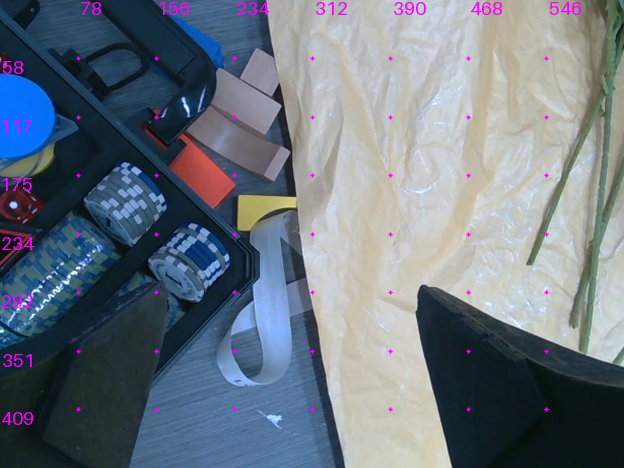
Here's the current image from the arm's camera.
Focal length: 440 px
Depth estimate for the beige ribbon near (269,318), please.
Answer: 31.2 centimetres.
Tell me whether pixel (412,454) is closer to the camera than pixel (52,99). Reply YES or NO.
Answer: NO.
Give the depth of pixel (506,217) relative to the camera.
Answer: 36.5 centimetres.
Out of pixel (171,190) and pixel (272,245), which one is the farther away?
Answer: Pixel (272,245).
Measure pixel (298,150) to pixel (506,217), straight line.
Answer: 18.7 centimetres.
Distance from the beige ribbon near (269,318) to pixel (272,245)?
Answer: 5.2 centimetres.
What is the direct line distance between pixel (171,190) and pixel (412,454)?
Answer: 26.6 centimetres.
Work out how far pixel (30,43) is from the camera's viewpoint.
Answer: 24.6 centimetres.
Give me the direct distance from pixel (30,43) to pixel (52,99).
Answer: 3.3 centimetres.
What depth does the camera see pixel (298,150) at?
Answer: 30.1 centimetres.
